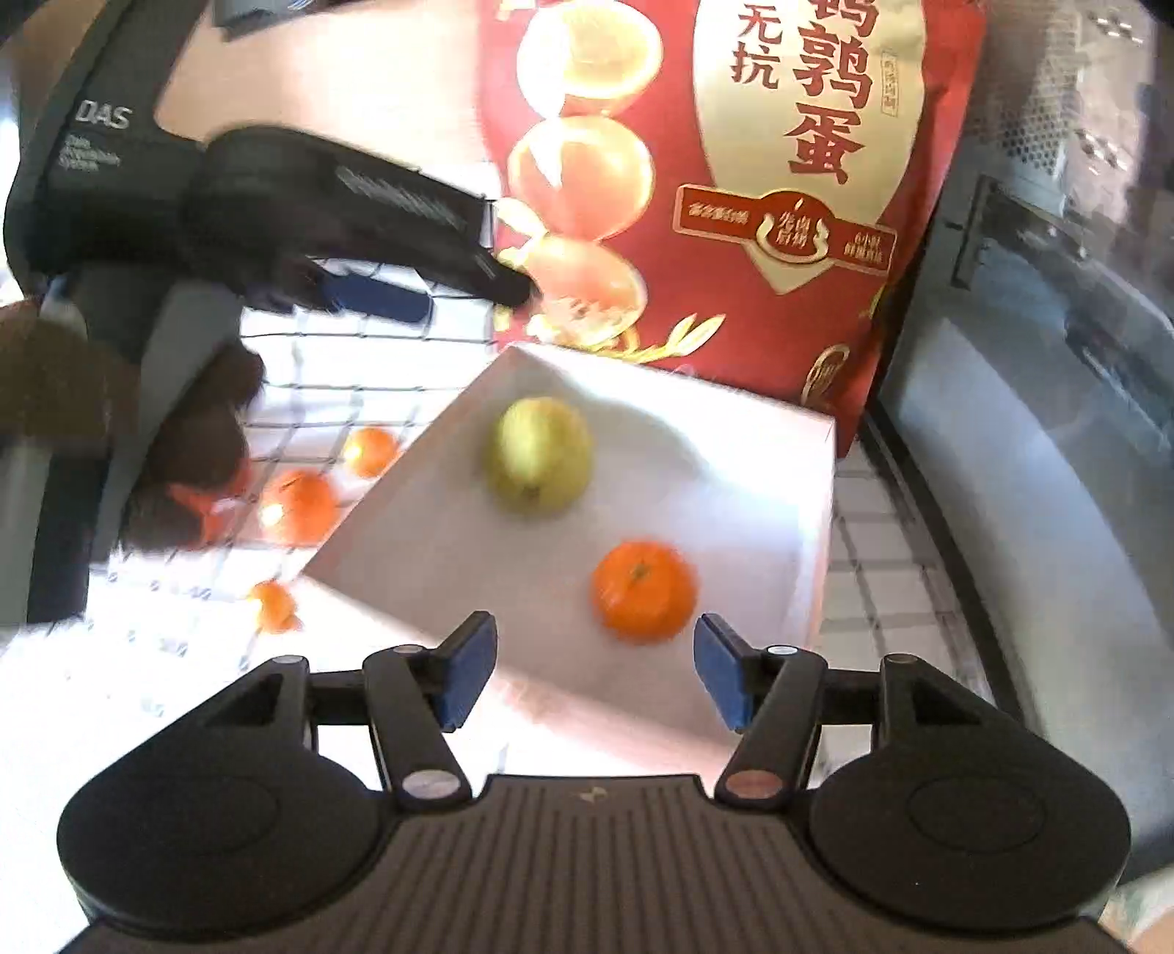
The direct distance between the white box at pixel [440, 558] and the dark appliance at pixel [1027, 381] works out to 327 millimeters.
The physical width of the orange mandarin comes out to 49 millimeters.
In this photo, of the yellow-green lemon and the orange mandarin, the more distant one is the yellow-green lemon.
As the crow flies, the yellow-green lemon at pixel [539, 455] to the orange mandarin at pixel [645, 591] is 89 millimeters.
